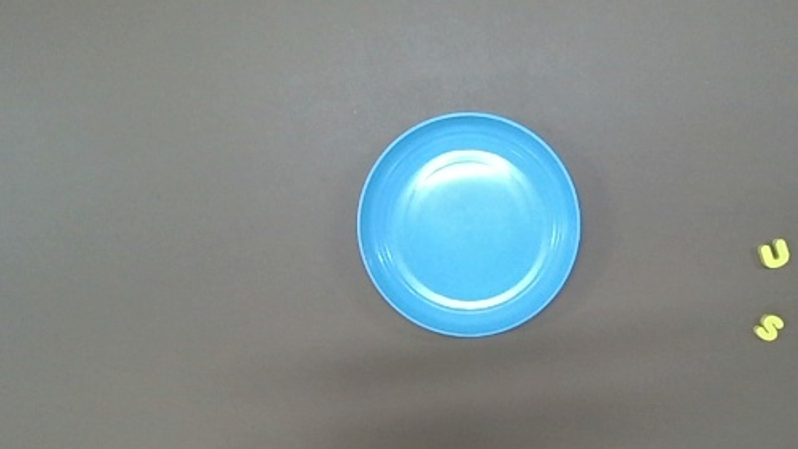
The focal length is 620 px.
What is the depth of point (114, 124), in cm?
56.4
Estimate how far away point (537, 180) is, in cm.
55.6
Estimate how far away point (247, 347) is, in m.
0.597
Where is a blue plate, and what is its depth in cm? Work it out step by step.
Pixel: (468, 226)
Endpoints: (358, 225), (579, 225)
Size in the image = 579 - 358 = 221 px
Actual size: about 19.6 cm
Depth = focal length * actual size / size in the image = 620 * 19.6 / 221 = 55.0 cm
